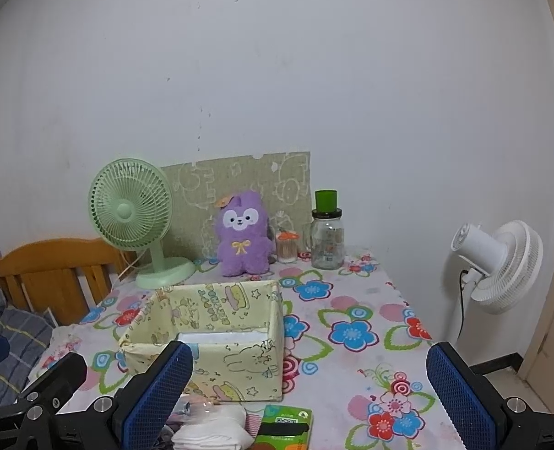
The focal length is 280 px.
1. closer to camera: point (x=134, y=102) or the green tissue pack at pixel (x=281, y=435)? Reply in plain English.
The green tissue pack at pixel (x=281, y=435), by the look of it.
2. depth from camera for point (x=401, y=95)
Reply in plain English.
Roughly 68.7 centimetres from the viewpoint.
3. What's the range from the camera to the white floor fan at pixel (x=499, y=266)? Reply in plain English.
Roughly 58.3 centimetres from the viewpoint.
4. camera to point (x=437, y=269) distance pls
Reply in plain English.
It's 80.8 centimetres away.
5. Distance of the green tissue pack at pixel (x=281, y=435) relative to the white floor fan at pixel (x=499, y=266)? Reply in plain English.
Roughly 70.7 centimetres.
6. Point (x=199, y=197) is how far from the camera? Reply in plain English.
It's 78.1 centimetres away.
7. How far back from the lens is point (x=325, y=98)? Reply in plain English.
It's about 70.3 centimetres away.
